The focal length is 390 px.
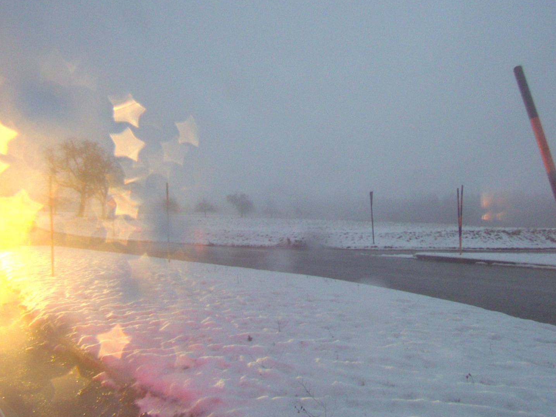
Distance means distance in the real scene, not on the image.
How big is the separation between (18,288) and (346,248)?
555 inches

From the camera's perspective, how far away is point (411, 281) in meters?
8.48

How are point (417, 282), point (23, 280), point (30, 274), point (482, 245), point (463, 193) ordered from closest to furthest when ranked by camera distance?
point (417, 282)
point (23, 280)
point (30, 274)
point (463, 193)
point (482, 245)

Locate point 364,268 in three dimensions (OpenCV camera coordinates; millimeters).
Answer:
(2441, 1649, 10746)

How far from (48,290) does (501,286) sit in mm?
8863

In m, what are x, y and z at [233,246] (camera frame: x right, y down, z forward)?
(-2.37, 2.01, 21.31)

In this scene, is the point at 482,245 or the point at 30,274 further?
the point at 482,245

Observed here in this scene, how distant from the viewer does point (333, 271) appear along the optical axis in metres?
10.1

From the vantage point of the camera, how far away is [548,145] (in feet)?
6.91

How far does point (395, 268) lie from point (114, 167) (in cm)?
3941

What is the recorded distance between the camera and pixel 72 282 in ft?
27.2

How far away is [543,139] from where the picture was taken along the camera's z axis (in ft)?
7.07

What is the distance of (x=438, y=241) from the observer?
73.4ft

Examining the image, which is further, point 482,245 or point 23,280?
point 482,245

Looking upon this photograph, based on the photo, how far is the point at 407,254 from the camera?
16.3m

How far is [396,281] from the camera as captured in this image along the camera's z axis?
8.57 meters

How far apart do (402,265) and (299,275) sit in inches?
140

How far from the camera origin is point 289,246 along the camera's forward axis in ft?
65.5

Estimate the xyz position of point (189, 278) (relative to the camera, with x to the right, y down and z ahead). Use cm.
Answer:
(-176, 137, 789)

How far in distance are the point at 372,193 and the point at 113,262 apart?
44.9ft

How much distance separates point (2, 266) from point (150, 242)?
1198 cm

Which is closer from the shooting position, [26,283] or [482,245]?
[26,283]

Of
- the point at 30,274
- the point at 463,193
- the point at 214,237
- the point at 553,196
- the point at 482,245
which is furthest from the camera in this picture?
the point at 214,237
